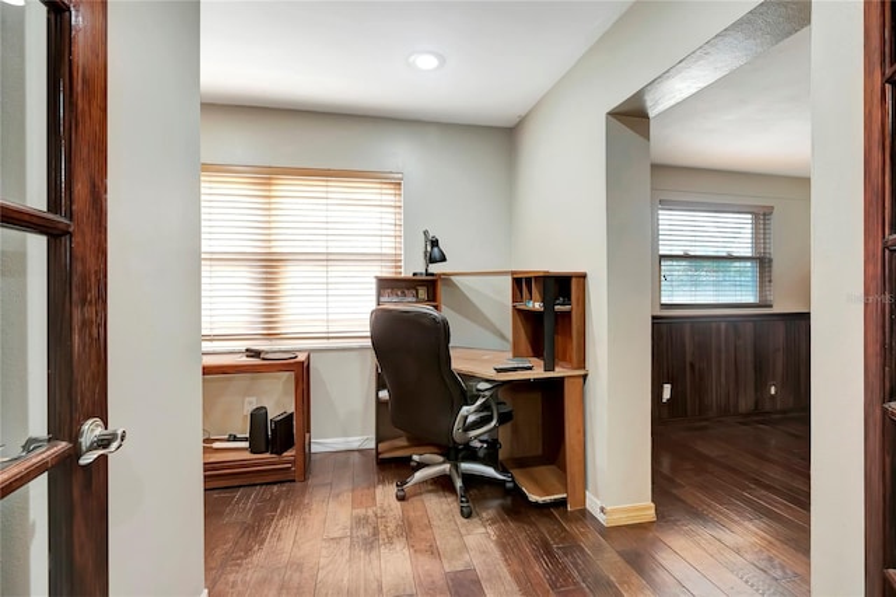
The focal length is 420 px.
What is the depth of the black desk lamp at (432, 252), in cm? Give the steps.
Opposite edges: (428, 230), (420, 274)
Actual span ≈ 33.0 cm
Apparent span = √((428 - 420)² + (274 - 230)²) = 45 px
Depth = focal length · actual span / apparent span = 420 · 33.0 / 45 = 308.0 cm
